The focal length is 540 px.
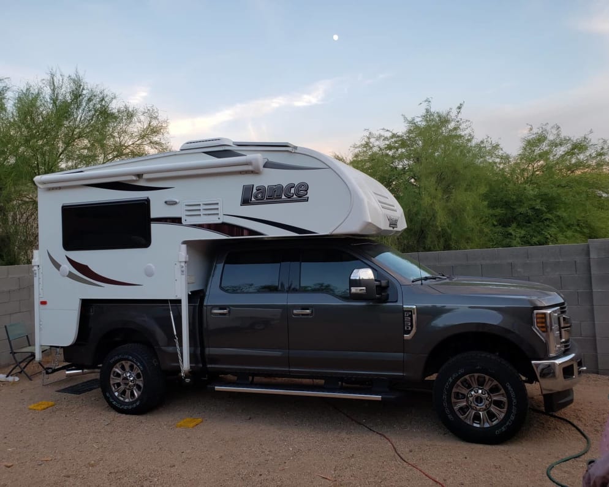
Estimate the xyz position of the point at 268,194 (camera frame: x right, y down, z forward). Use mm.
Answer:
(-388, -531, 5812)

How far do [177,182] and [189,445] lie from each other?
2884 millimetres

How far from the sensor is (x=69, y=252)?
22.0ft

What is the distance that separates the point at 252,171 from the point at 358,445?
9.92 feet

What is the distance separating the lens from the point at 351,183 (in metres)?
5.47

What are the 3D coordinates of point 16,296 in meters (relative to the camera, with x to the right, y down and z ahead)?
(-4.80, 0.88, 8.96)

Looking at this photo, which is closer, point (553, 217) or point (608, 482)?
point (608, 482)

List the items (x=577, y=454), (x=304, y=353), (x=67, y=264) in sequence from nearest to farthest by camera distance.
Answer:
(x=577, y=454)
(x=304, y=353)
(x=67, y=264)

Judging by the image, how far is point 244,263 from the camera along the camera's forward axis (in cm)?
618

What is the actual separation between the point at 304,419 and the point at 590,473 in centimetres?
452

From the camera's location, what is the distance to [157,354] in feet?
20.7

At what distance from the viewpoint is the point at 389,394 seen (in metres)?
5.31

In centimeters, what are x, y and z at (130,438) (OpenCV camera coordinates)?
(-180, 201, 553)

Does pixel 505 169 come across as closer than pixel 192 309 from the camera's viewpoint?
No

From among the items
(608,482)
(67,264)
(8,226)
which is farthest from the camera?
(8,226)

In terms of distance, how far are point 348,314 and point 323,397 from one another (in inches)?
70.3

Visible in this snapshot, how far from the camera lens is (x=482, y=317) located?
504 cm

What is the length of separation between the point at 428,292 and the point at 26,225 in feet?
33.7

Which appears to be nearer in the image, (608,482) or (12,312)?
(608,482)

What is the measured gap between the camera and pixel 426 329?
522 centimetres

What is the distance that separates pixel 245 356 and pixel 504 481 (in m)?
2.85

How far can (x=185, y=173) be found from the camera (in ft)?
20.1

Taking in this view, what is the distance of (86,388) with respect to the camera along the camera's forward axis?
7.45 m
